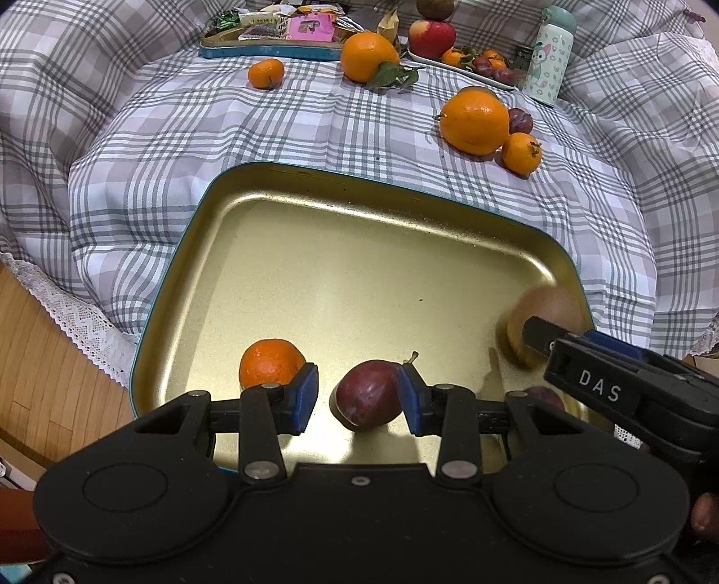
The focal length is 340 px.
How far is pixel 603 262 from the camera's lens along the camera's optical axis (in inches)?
10.62

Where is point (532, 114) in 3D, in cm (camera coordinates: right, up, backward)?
(25.8, 27.1, -41.0)

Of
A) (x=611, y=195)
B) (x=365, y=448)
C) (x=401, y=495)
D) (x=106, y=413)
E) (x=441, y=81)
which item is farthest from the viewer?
(x=441, y=81)

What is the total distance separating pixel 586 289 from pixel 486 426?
250mm

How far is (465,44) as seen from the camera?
0.48 metres

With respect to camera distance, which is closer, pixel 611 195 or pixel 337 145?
pixel 337 145

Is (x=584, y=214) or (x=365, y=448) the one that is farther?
(x=584, y=214)

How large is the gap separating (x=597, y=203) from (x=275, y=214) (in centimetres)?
35.8

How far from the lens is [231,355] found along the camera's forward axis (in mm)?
190

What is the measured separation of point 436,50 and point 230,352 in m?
0.51

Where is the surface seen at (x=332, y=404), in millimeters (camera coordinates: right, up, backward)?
(-18, -66, -190)

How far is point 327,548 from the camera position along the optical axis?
0.136ft

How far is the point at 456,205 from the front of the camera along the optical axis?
25.3 cm

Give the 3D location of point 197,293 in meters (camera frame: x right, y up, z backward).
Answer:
(-0.109, -0.001, -0.201)

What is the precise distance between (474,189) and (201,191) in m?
0.23

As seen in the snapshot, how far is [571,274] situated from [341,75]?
1.142 feet

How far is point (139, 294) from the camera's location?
0.716ft

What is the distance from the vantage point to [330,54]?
0.37 meters

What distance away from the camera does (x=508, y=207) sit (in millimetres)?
277

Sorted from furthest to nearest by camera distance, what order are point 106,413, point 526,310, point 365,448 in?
1. point 106,413
2. point 526,310
3. point 365,448

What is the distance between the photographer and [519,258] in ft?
0.91

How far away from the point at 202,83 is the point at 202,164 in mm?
170

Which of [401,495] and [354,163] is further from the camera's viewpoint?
[354,163]
